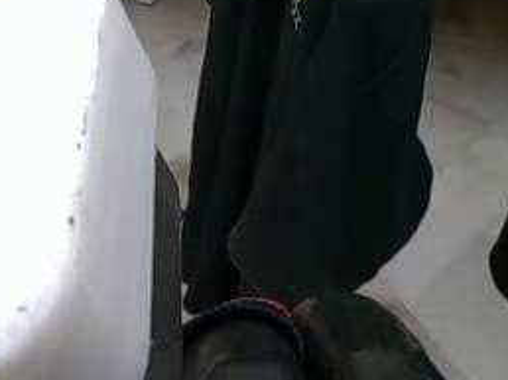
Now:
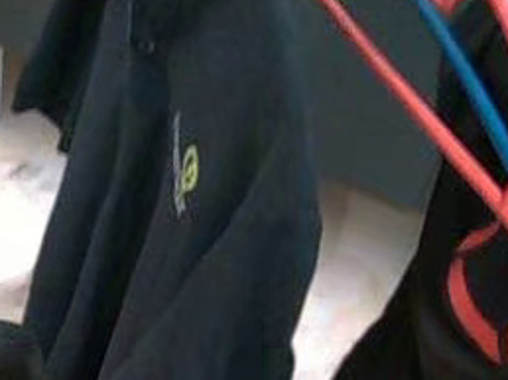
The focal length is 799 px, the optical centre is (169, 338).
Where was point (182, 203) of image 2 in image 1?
[298, 15]
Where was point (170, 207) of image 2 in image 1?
[290, 23]
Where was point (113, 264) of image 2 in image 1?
[252, 105]
